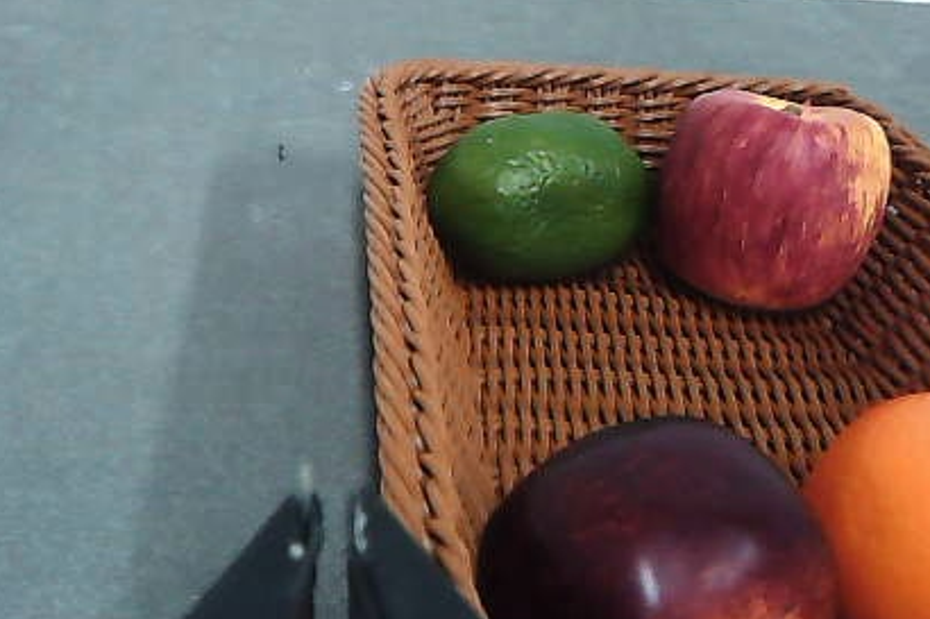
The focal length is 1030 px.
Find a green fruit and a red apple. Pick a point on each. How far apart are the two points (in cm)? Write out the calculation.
Green fruit: pixel (536, 196), depth ≈ 33.7 cm
Red apple: pixel (774, 184), depth ≈ 32.2 cm
Gap in the image plane ≈ 7.1 cm
Depth gap = 33.7 − 32.2 = 1.5 cm
Straight-line distance = √(gap in the image plane² + depth gap²) = √(7.1² + 1.5²) = 7.3 cm
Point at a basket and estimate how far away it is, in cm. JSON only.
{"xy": [491, 372], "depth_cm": 32.4}
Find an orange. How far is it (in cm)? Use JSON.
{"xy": [926, 490], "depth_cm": 21.2}
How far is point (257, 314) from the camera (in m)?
0.362
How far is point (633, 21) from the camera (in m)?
0.666
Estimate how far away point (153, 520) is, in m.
0.279
